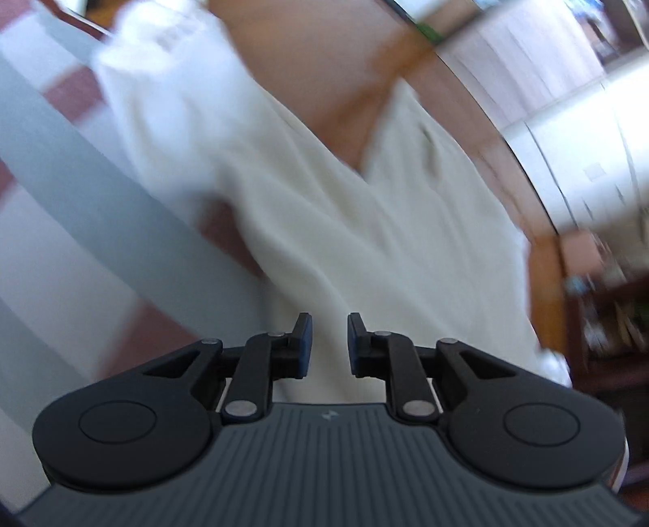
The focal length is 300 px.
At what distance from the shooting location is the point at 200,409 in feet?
0.198

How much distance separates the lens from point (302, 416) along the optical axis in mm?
61

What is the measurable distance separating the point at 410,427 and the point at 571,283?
138.9cm

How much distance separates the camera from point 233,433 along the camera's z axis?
5.5 cm

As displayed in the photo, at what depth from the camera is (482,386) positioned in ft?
0.220

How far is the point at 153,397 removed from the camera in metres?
0.061

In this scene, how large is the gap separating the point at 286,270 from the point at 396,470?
0.155 meters

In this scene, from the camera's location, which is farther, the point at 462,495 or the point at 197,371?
the point at 197,371

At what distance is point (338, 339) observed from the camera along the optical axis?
0.193 m

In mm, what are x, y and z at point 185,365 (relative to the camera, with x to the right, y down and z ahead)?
(-44, 31, 82)

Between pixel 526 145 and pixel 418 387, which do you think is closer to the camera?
pixel 418 387

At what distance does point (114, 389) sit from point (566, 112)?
138.1 cm

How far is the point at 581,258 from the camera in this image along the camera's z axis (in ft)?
3.375

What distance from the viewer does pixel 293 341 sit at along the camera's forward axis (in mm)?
106

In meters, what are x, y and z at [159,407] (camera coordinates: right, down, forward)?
(-0.040, 0.034, 0.058)

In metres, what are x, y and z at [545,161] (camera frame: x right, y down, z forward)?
(0.947, -0.458, 1.008)

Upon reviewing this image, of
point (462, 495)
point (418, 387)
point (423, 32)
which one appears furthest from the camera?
point (423, 32)

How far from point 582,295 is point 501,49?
1003mm

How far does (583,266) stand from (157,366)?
4.991ft

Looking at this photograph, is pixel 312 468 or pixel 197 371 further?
pixel 197 371

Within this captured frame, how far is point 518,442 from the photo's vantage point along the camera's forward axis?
0.152 ft

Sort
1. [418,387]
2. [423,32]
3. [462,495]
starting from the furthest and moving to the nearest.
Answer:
[423,32], [418,387], [462,495]

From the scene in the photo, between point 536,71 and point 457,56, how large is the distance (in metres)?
0.310
